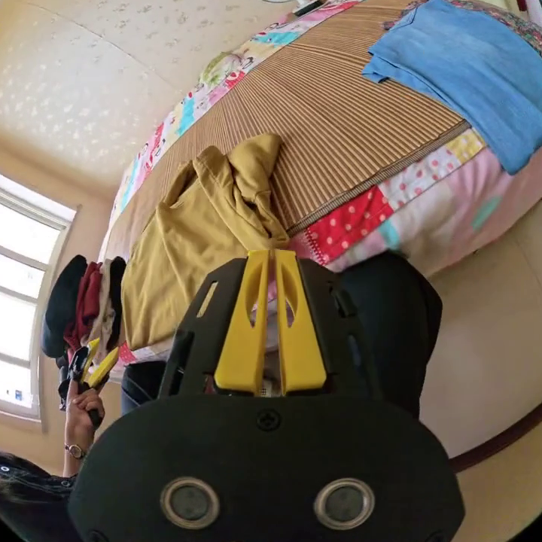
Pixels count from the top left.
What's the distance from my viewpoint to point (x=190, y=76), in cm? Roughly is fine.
Roughly 92 centimetres from the viewpoint.
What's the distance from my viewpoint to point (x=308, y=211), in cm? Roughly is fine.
Roughly 24 centimetres from the viewpoint.
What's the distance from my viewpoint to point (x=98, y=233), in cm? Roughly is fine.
Roughly 134 centimetres from the viewpoint.
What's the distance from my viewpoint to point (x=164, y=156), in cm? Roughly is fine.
Roughly 76 centimetres from the viewpoint.
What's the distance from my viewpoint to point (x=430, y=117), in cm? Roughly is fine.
Roughly 18 centimetres from the viewpoint.
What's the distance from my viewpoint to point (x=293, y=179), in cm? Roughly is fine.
Roughly 27 centimetres from the viewpoint.
